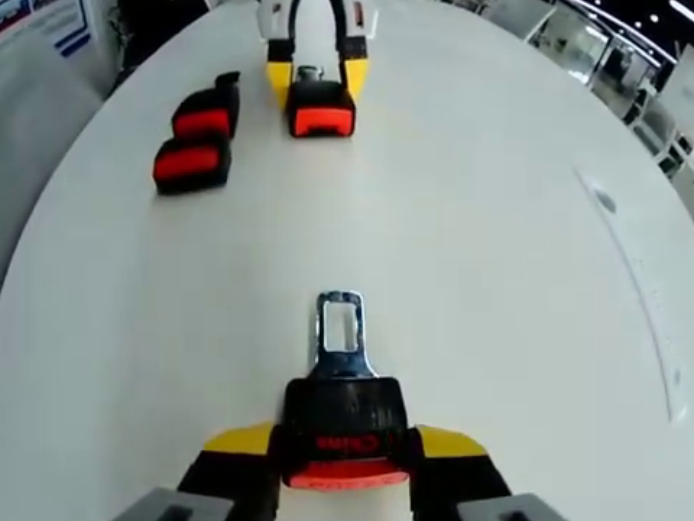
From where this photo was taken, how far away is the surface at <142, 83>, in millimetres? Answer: 298 mm.
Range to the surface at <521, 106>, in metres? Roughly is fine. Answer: 0.35 m.
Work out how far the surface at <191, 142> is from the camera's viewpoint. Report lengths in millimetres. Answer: 174 mm.
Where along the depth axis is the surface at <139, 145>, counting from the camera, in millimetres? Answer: 215 mm.
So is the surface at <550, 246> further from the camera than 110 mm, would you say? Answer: Yes.
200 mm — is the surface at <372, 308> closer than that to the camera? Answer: Yes.
